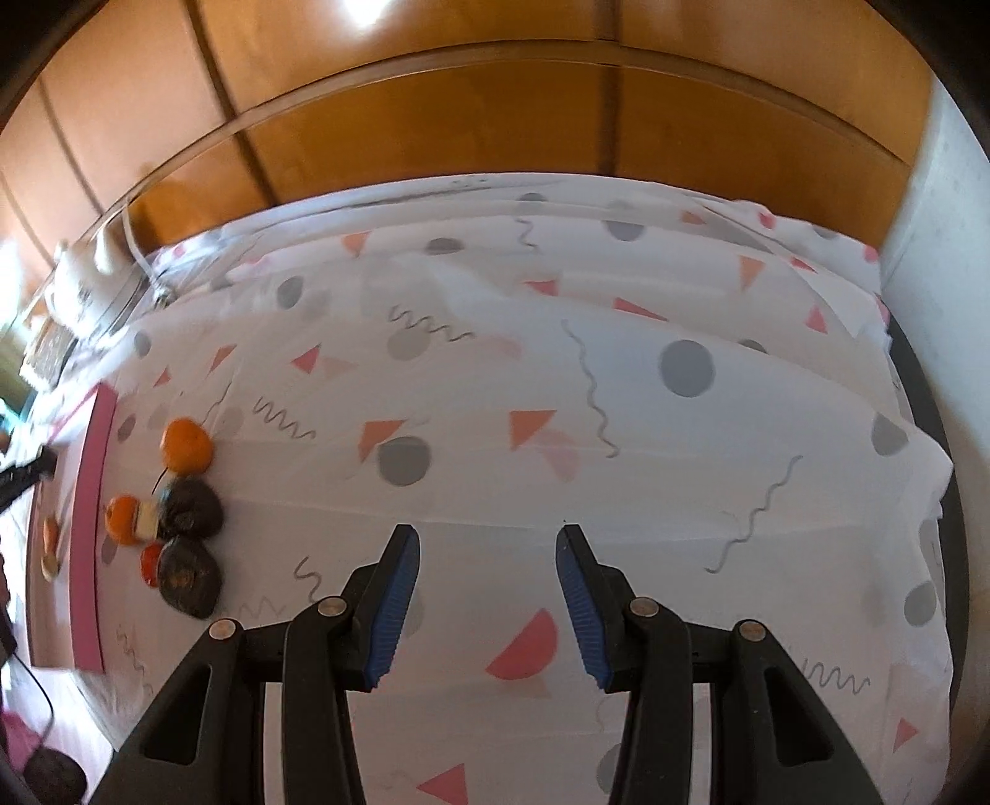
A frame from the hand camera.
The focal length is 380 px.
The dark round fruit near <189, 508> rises 3.7 cm from the table.
